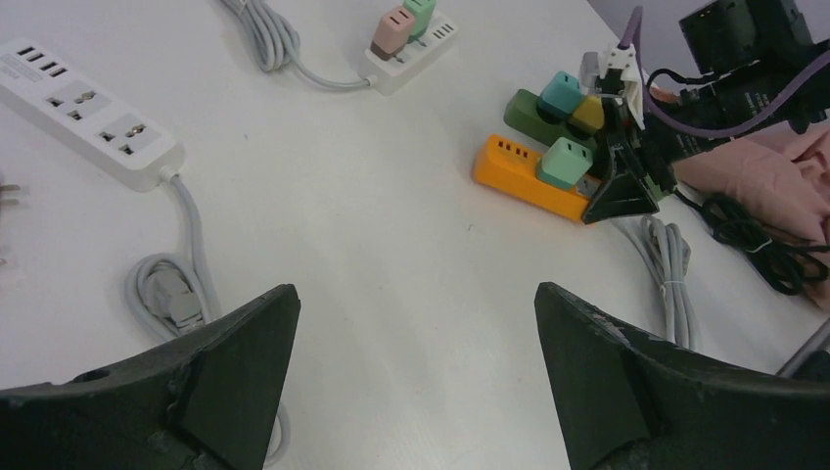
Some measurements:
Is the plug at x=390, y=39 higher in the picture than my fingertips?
Yes
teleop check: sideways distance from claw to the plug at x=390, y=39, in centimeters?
Left 3.0 centimeters
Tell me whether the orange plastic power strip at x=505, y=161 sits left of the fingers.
No
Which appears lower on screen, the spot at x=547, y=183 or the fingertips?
The fingertips
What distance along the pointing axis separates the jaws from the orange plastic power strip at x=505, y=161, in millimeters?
268 millimeters
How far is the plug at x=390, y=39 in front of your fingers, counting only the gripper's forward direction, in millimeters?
372 millimeters
